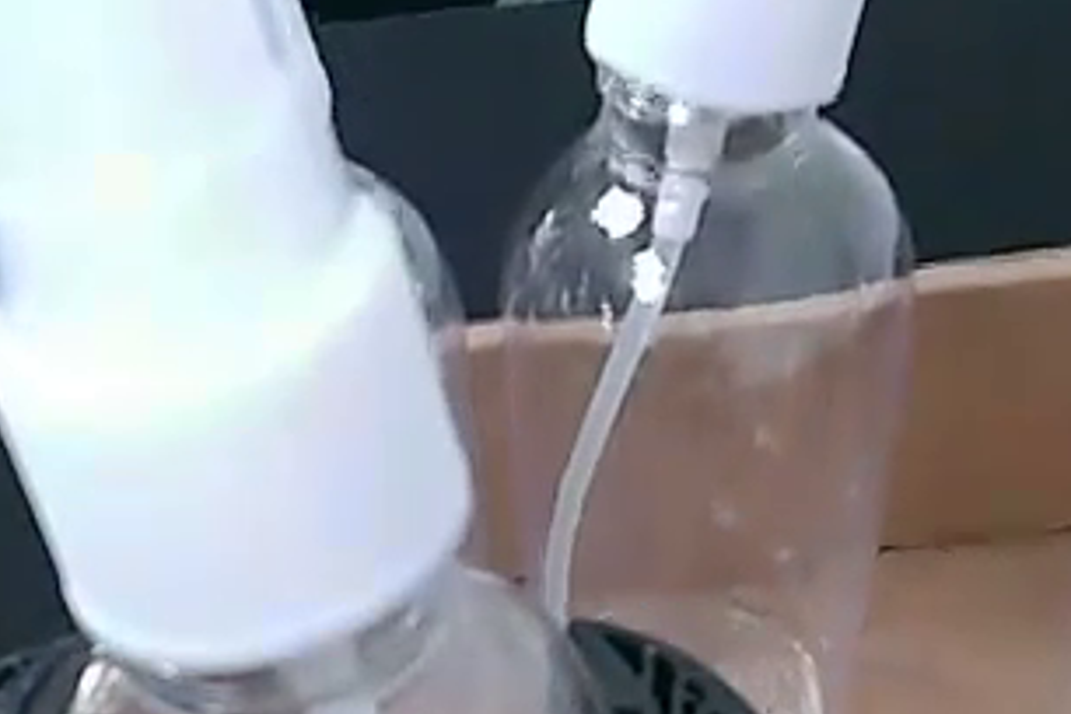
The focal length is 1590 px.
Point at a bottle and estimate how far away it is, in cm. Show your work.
Position in the image: (715, 243)
Edge pixels: (533, 210), (897, 210)
Span in pixels = 897 - 533 = 364 px
True span: about 3.6 cm
Depth = focal length * true span / span in pixels = 1590 * 3.6 / 364 = 15.7 cm
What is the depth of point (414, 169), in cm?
30.8
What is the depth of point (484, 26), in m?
0.338
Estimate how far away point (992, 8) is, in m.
0.318
